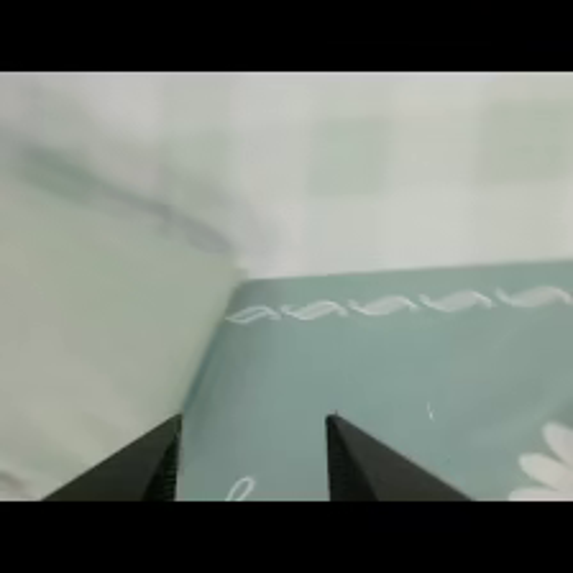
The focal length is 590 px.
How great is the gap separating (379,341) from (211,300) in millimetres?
96

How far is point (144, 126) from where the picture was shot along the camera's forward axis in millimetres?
321

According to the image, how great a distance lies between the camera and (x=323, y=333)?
31.9 cm

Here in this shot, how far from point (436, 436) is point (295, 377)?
81 millimetres

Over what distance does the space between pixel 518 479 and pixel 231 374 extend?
0.529 ft

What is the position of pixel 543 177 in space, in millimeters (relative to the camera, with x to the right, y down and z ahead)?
(142, -68, 283)

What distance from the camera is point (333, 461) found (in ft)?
0.602

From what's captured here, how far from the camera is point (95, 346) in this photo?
351 mm

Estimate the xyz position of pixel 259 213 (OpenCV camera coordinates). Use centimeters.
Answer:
(0.6, -5.7, 31.6)

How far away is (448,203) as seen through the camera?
0.294m

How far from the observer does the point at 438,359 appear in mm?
307

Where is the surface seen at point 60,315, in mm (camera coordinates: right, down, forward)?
(-113, -1, 352)

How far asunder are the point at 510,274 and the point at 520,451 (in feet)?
0.300

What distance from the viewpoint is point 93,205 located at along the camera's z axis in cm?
33.6

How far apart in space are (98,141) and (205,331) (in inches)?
4.80

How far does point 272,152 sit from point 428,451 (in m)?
0.180

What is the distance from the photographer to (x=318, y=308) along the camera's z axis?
1.043ft

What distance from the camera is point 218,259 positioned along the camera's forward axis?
0.326 meters
